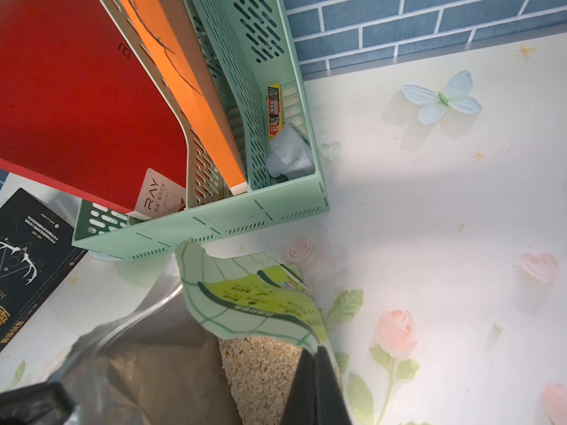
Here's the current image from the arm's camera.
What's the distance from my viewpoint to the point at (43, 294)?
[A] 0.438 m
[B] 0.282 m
[A]
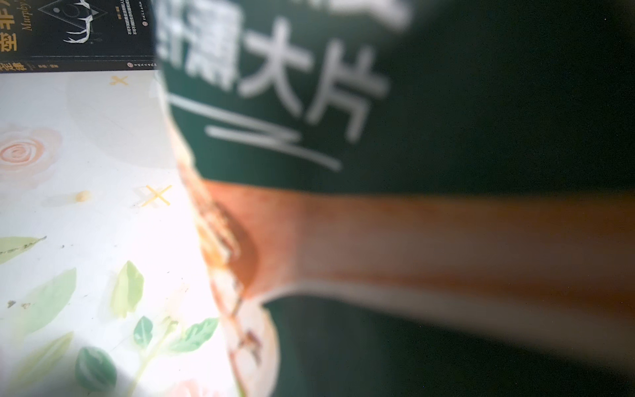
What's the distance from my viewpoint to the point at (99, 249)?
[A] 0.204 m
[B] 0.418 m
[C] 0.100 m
[A]
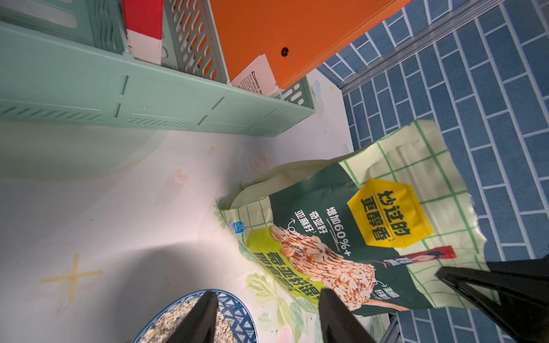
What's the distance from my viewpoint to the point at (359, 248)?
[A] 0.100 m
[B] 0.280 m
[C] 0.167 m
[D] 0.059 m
[C]
